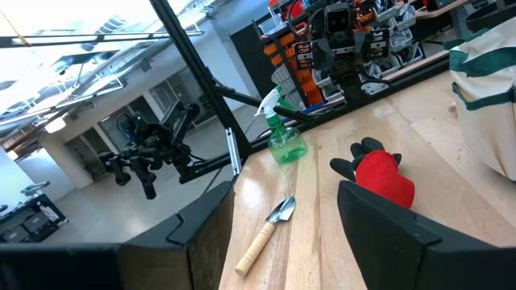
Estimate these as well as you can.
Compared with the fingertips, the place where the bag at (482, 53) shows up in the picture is higher.
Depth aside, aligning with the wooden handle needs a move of 3 centimeters left and 23 centimeters down.
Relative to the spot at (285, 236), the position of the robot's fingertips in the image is higher.
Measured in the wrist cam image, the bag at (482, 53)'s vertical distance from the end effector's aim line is 5 centimeters up.
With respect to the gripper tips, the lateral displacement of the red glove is 14 centimeters right.
